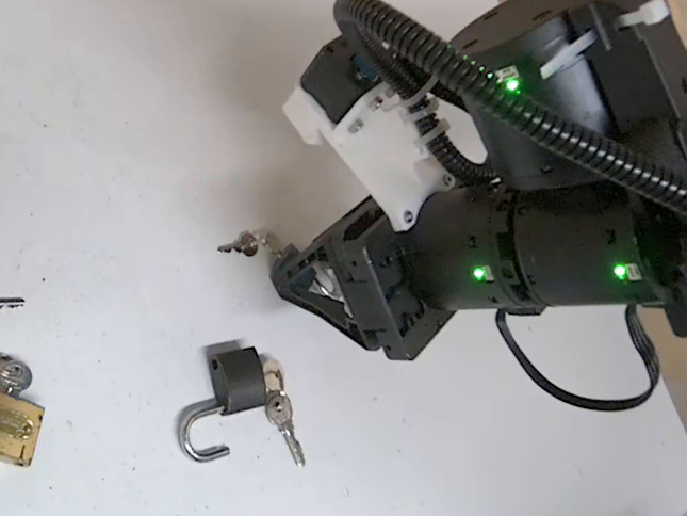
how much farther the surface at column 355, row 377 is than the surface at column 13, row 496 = 0.175m
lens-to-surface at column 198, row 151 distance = 0.437m
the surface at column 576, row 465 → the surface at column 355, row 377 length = 0.221m
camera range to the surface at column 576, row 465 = 0.603m
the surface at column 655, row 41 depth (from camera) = 0.284m
